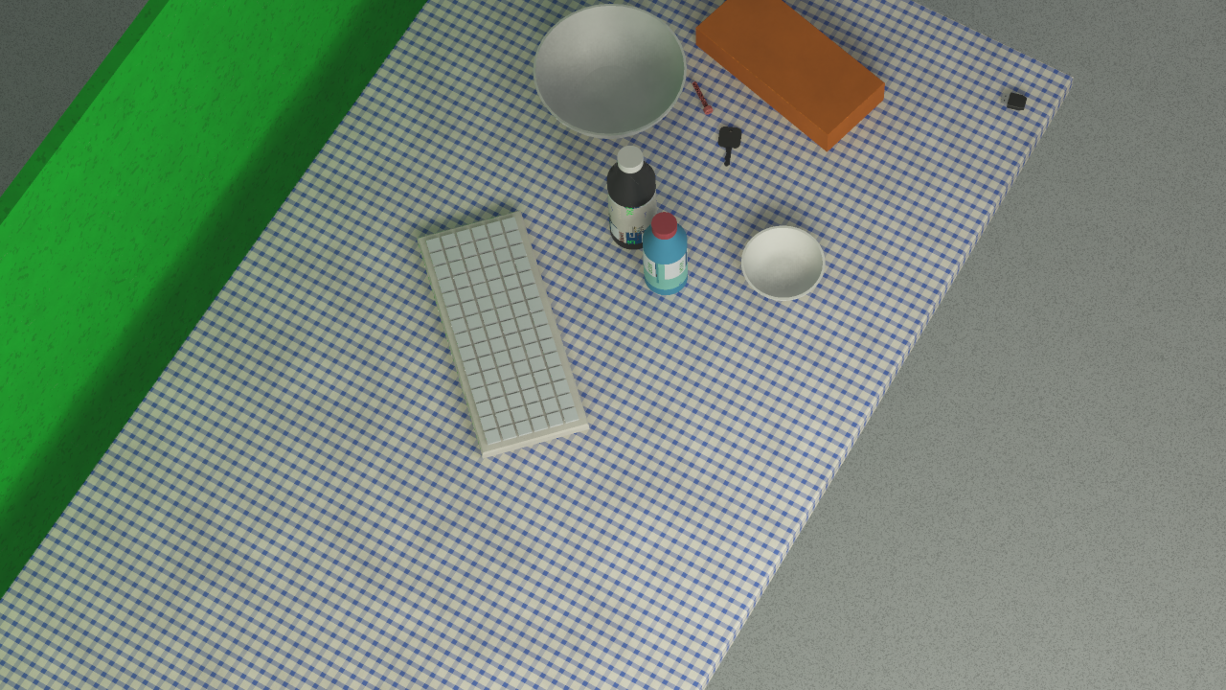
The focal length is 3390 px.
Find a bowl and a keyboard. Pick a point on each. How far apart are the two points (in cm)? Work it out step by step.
Bowl: pixel (783, 263), depth ≈ 408.0 cm
Keyboard: pixel (502, 334), depth ≈ 403.8 cm
Difference in the image plane ≈ 34.7 cm
Depth difference = 408.0 − 403.8 = 4.2 cm
Distance = √(difference in the image plane² + depth difference²) = √(34.7² + 4.2²) = 35.0 cm
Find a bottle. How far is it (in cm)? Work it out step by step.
Position in the image: (630, 197)
Opposite edges: (608, 198), (655, 196)
Apparent size = √((655 − 608)² + (198 − 196)²) = 47 px
Physical size ≈ 5.5 cm
Distance from the camera = focal length × physical size / apparent size = 3390 × 5.5 / 47 = 396.7 cm
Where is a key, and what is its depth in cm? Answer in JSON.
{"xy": [729, 141], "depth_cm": 415.8}
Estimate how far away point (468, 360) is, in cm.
402.4
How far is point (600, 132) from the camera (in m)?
4.152
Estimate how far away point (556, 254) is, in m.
4.099
